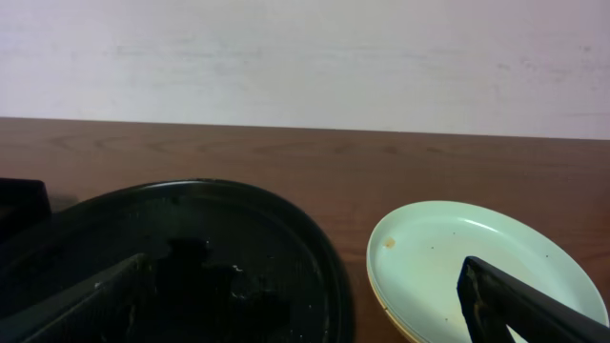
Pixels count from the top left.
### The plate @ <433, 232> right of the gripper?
Yes.

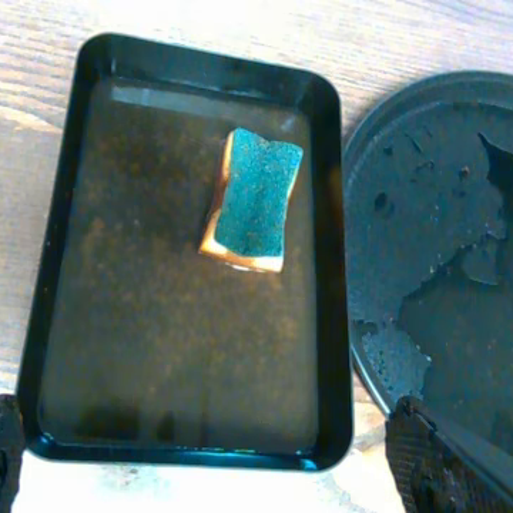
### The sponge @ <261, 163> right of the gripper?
Yes.

